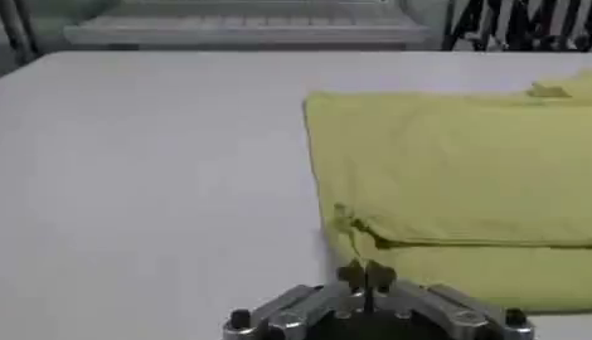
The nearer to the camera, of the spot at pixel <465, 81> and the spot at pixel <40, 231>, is the spot at pixel <40, 231>.
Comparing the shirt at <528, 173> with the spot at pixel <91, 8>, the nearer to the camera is the shirt at <528, 173>.
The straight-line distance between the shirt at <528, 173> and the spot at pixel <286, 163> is 0.199 metres.
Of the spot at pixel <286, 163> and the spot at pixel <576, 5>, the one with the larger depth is the spot at pixel <576, 5>.
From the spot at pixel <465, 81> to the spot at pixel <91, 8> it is 1.104 metres.
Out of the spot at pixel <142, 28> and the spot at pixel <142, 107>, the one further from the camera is the spot at pixel <142, 28>.
